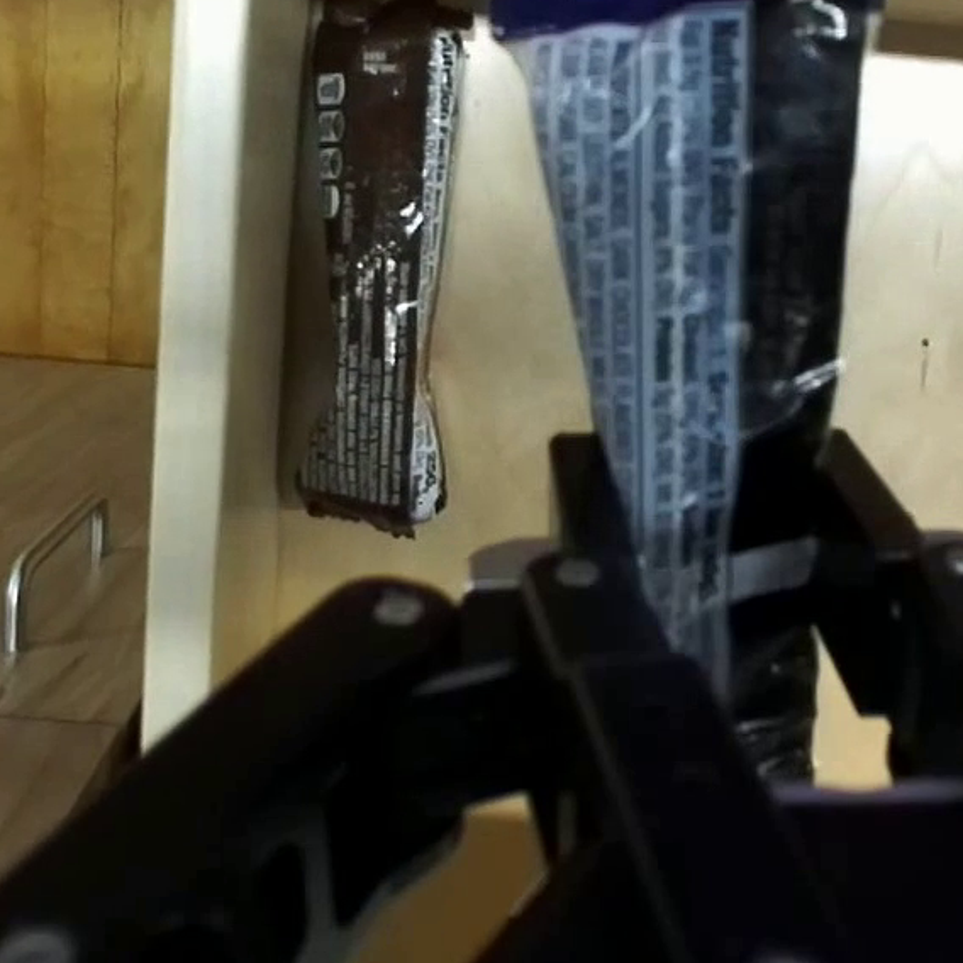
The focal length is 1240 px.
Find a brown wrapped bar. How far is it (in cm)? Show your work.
Location: (384, 260)
Opposite edges: (363, 519), (393, 1)
Size in the image = sqrt((393 - 363)^2 + (519 - 1)^2) = 519 px
Real size ≈ 12.1 cm
Distance = focal length * real size / size in the image = 1240 * 12.1 / 519 = 28.9 cm
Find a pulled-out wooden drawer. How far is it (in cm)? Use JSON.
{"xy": [205, 295], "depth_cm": 22.8}
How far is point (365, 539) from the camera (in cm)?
32.3
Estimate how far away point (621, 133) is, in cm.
13.9
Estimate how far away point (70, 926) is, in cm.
8.3
